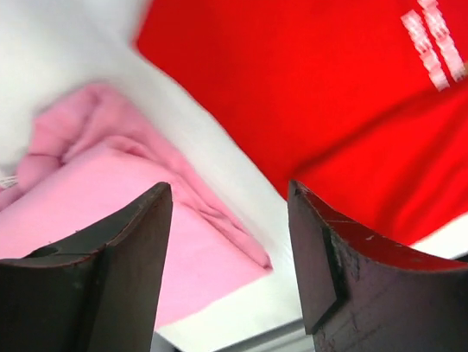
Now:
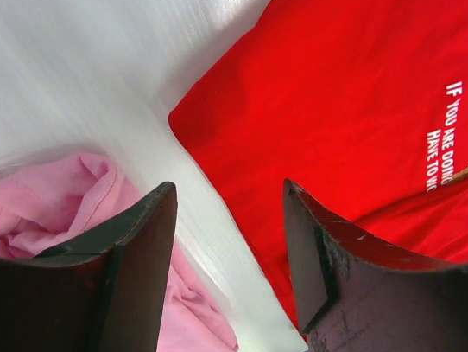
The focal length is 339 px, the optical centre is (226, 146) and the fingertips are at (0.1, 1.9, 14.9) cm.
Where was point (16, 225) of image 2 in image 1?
[64, 147]
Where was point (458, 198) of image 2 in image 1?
out of view
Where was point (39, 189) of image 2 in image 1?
[69, 117]
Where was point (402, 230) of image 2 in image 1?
[423, 139]
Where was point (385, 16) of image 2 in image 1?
out of view
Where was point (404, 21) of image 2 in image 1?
out of view
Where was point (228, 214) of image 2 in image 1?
[222, 130]
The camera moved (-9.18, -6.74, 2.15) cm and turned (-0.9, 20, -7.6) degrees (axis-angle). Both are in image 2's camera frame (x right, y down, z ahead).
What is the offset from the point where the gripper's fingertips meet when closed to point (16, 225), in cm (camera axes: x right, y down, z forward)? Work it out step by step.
In image 1: (64, 147)
Lens distortion: small
With the camera's turn undone = (64, 147) rotated by (0.9, -20, 7.6) degrees = (-117, 104)
Parallax in x = -117 - 16 = -133 px
Pixels from centre = -117 - 226 = -343 px
Depth = (focal length · move right - pixels from centre · move ahead) / parallax = (339 · (-9.18) - (-343) · 2.15) / (-133) = (-3112.02 - (-737.45)) / (-133) = -2374.57 / (-133) = 17.9 cm
Right of the camera ≈ -11.3 cm
Down from the camera ≈ 4.2 cm
From the fingertips = (right, down, depth) - fingertips = (-11.3, 4.2, 17.9) - (0.1, 1.9, 14.9) = (-11.4, 2.3, 3.0) cm
Between the fingers? no
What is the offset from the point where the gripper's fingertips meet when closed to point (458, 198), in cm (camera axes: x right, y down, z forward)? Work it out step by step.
In image 1: out of view, so can't triangulate
Depth by eye ≈ 26.6 cm
Right of the camera ≈ 18.5 cm
Down from the camera ≈ 4.1 cm
From the fingertips = (right, down, depth) - fingertips = (18.5, 4.1, 26.6) - (0.1, 1.9, 14.9) = (18.4, 2.2, 11.7) cm
Between the fingers? no
